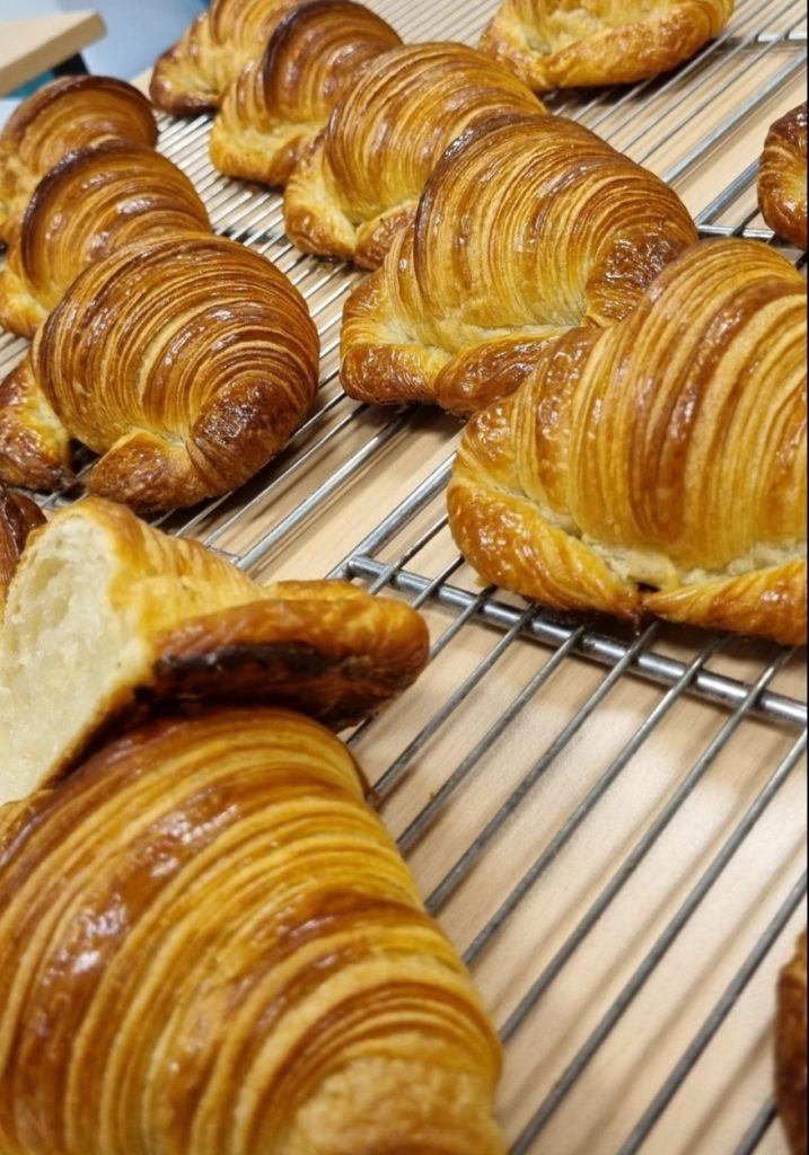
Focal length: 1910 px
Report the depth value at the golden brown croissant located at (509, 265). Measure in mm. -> ~645 millimetres
